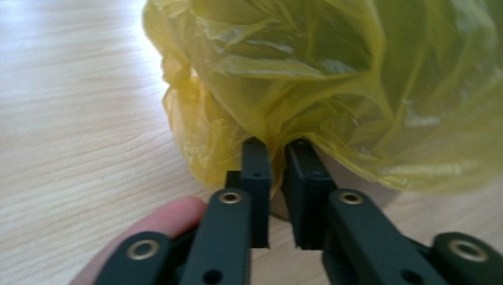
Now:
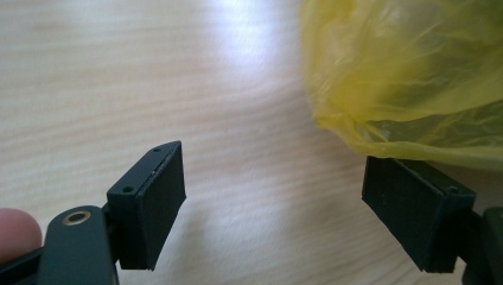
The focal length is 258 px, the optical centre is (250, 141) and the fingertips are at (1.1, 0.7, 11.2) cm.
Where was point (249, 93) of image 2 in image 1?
[126, 145]
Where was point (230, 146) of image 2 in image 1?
[105, 190]
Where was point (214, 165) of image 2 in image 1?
[89, 208]
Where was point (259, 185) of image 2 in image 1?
[126, 217]
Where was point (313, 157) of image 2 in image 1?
[175, 187]
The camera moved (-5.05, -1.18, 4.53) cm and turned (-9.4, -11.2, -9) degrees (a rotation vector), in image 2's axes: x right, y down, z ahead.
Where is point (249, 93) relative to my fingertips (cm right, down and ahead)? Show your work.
Match in image 1: (126, 145)
Lens distortion: small
Corrected for the turn = (126, 145) rotated by (9.4, 11.2, 9) degrees = (186, 89)
Disparity in x = 186 - 249 = -63 px
Pixels from centre = 186 - 250 = -64 px
Depth = (focal length * move right - pixels from centre * move ahead) / disparity = (258 * (-5.05) - (-64) * 4.53) / (-63) = (-1302.9 - (-289.92)) / (-63) = -1012.98 / (-63) = 16.1 cm
Right of the camera = (x - centre x) * depth / focal length = (249 - 250) * 16.1 / 258 = -0.1 cm
Down from the camera = (y - centre y) * depth / focal length = (93 - 141) * 16.1 / 258 = -3.0 cm
From the fingertips = (right, down, depth) - fingertips = (-0.1, -3.0, 16.1) - (1.1, 0.7, 11.2) = (-1.2, -3.7, 4.9) cm
Between the fingers? no
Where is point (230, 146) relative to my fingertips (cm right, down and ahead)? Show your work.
Match in image 1: (105, 190)
Lens distortion: small
Corrected for the turn = (105, 190) rotated by (9.4, 11.2, 9) degrees = (164, 128)
Disparity in x = 164 - 230 = -66 px
Pixels from centre = 164 - 250 = -86 px
Depth = (focal length * move right - pixels from centre * move ahead) / disparity = (258 * (-5.05) - (-86) * 4.53) / (-66) = (-1302.9 - (-389.58)) / (-66) = -913.32 / (-66) = 13.8 cm
Right of the camera = (x - centre x) * depth / focal length = (230 - 250) * 13.8 / 258 = -1.1 cm
Down from the camera = (y - centre y) * depth / focal length = (146 - 141) * 13.8 / 258 = 0.3 cm
From the fingertips = (right, down, depth) - fingertips = (-1.1, 0.3, 13.8) - (1.1, 0.7, 11.2) = (-2.2, -0.4, 2.6) cm
Between the fingers? no
